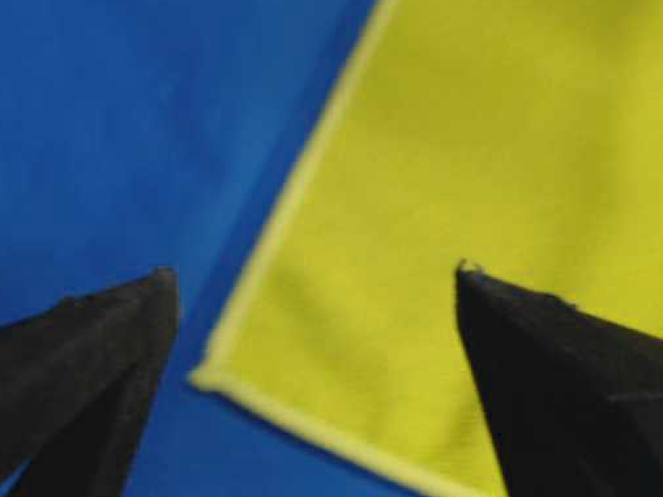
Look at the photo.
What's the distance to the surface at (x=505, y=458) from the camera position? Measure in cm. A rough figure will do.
13cm
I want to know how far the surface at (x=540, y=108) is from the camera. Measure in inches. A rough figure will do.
11in
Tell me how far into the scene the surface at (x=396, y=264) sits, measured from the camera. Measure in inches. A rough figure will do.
10in
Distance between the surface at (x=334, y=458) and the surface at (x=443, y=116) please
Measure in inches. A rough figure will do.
5in
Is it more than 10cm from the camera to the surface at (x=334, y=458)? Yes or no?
Yes
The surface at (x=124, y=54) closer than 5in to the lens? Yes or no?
No
